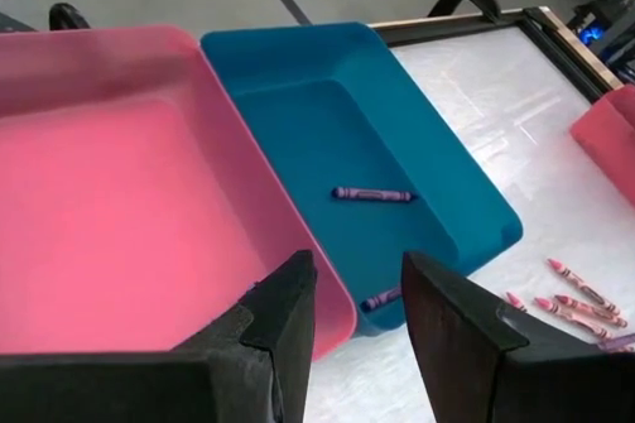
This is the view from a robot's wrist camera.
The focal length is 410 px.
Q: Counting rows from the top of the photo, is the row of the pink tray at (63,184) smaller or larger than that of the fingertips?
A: The row number is smaller for the pink tray at (63,184).
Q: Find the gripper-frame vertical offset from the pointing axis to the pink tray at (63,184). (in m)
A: The up/down move of the end effector in its own frame that lines it up with the pink tray at (63,184) is 0.026 m down.
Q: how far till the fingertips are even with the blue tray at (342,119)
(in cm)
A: About 33.0 cm.
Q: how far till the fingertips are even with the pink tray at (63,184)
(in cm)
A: About 16.0 cm.
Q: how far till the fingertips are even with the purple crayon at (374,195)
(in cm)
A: About 26.4 cm.
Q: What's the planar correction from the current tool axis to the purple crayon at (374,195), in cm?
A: The in-plane displacement from the gripper axis to the purple crayon at (374,195) amounts to 3.9 cm right and 6.9 cm down.
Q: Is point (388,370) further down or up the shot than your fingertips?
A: Point (388,370) is further down in the shot.
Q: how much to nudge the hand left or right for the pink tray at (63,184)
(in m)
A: Best guess: 0.181 m left.
